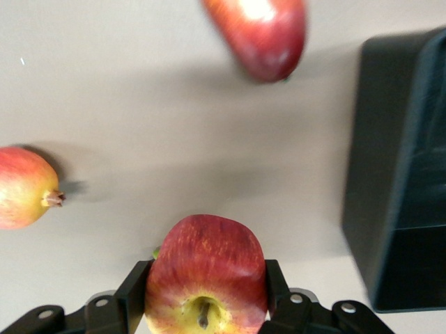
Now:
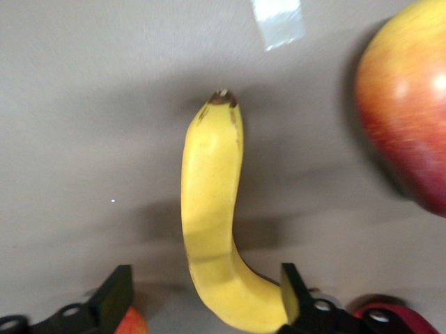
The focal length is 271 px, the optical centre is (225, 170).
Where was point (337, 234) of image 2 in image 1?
[205, 109]
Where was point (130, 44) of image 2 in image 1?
out of view
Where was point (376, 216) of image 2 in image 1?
[235, 96]
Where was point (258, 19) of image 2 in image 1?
out of view
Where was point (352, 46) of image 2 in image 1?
out of view
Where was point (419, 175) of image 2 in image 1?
[229, 35]
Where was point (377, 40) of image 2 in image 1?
out of view
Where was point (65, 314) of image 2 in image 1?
on the gripper
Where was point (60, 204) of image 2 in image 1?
out of view
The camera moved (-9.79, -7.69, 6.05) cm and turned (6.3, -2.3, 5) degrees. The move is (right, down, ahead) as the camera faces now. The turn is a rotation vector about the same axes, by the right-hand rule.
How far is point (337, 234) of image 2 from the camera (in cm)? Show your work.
In image 1: (205, 109)
Lens distortion: small
Corrected for the turn = (205, 109) rotated by (-6.3, 2.3, -5) degrees = (212, 141)
Disparity in x = 212 - 337 = -125 px
Pixels from centre = 212 - 225 = -13 px
Depth = (focal length * move right - pixels from centre * move ahead) / disparity = (271 * (-9.79) - (-13) * 6.05) / (-125) = (-2653.09 - (-78.65)) / (-125) = -2574.44 / (-125) = 20.6 cm
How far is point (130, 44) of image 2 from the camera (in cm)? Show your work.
In image 1: out of view, so can't triangulate
Estimated depth: about 15.7 cm
